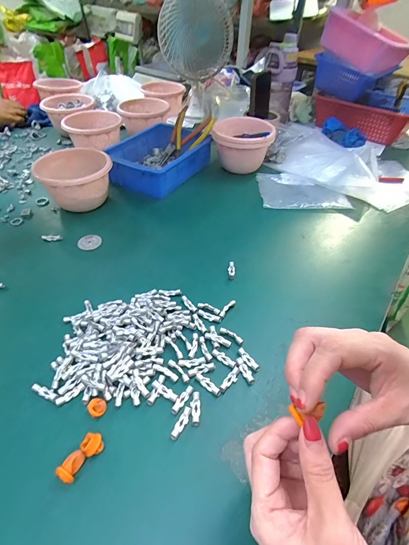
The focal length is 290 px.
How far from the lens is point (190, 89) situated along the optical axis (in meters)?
0.990

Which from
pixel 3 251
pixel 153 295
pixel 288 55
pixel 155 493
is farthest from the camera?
pixel 288 55

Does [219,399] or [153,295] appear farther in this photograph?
[153,295]

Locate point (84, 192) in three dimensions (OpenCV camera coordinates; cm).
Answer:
(-23.7, -15.8, 57.4)

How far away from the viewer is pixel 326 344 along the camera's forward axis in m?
0.198

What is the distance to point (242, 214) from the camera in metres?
0.631

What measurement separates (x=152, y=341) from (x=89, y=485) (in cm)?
16.1

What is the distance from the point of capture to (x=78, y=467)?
0.287m

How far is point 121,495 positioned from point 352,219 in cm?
62.2

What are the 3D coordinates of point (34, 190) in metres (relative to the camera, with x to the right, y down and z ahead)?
(-0.392, -0.189, 0.672)

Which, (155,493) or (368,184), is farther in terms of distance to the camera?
(368,184)

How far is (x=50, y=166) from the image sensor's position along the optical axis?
61.3 centimetres

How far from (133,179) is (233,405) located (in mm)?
516

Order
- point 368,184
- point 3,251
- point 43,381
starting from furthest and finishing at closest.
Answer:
1. point 368,184
2. point 3,251
3. point 43,381

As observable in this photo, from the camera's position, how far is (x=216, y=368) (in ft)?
1.215

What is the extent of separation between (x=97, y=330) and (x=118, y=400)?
3.99 inches

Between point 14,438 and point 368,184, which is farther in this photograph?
point 368,184

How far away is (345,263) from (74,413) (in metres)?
0.494

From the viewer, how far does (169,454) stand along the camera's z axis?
30.5 cm

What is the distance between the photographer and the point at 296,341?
218 millimetres

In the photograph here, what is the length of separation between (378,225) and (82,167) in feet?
2.117

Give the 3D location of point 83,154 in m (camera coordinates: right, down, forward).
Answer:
(-0.258, -0.251, 0.621)

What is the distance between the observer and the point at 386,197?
26.53 inches
